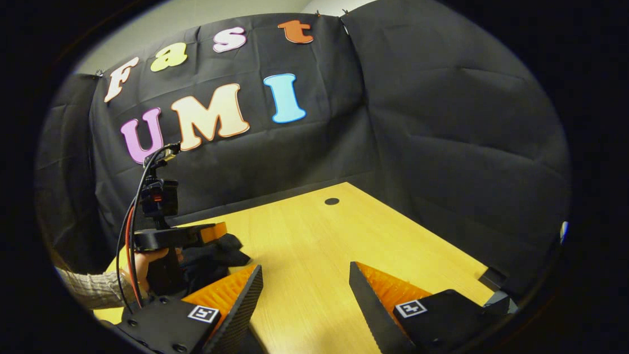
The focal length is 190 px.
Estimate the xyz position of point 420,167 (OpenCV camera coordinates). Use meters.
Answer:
(0.501, -0.068, 0.777)

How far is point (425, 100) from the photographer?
0.630 meters

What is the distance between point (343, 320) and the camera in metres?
0.193

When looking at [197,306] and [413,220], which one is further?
[413,220]

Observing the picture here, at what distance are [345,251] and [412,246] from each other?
155 mm

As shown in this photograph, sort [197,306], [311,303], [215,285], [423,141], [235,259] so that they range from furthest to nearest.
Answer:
[423,141], [235,259], [311,303], [215,285], [197,306]

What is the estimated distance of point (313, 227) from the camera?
1.599 ft

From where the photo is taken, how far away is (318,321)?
0.196m

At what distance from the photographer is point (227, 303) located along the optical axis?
0.072 metres

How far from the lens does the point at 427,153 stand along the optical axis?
0.721 metres

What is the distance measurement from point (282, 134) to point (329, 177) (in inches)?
13.84

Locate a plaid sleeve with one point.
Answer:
(92, 290)

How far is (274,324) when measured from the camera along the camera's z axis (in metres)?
0.192

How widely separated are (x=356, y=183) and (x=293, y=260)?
75.8 cm

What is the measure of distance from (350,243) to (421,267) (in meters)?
0.178

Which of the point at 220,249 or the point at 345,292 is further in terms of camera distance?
the point at 220,249

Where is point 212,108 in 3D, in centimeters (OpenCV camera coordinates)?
(-46.8, -39.0, 74.0)

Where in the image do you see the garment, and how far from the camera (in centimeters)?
(216, 259), 34.1 centimeters

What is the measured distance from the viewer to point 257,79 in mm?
771
